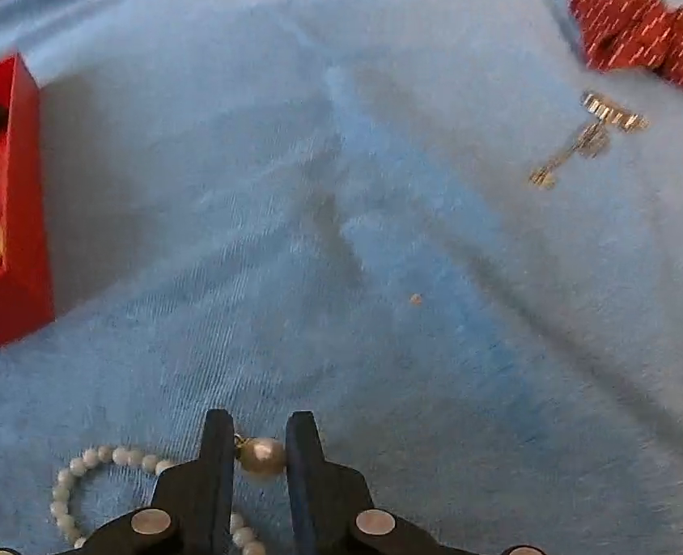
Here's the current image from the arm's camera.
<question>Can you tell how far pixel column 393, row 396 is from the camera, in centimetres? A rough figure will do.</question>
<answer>15 cm</answer>
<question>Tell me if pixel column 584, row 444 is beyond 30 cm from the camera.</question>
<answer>no</answer>
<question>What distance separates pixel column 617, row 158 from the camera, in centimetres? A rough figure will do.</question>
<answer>19 cm</answer>
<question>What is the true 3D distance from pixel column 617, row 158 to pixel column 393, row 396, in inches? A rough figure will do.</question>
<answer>6 in</answer>
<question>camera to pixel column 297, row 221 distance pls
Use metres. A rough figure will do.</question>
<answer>0.19 m</answer>
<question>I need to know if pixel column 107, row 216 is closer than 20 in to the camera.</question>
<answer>yes</answer>
